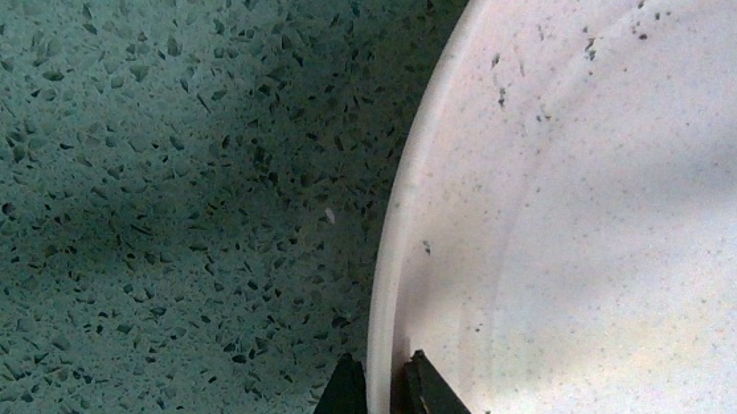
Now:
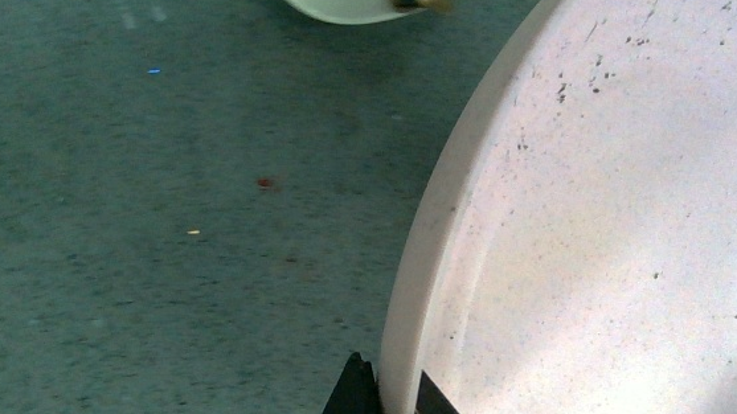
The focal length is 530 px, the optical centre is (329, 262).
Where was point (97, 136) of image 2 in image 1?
out of view
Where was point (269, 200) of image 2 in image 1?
out of view
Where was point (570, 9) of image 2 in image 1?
moved
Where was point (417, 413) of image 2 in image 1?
on the gripper
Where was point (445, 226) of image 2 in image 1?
moved
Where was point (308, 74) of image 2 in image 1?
out of view
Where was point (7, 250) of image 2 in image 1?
out of view
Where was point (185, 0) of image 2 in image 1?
out of view
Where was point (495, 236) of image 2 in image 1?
moved
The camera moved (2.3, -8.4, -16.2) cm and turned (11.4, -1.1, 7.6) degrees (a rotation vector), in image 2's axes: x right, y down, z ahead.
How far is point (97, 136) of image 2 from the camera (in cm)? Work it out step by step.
Match in image 1: out of view, so can't triangulate
Estimated depth ≈ 26.9 cm
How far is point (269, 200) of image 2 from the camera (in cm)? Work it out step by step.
Match in image 1: out of view, so can't triangulate
Estimated depth ≈ 28.1 cm
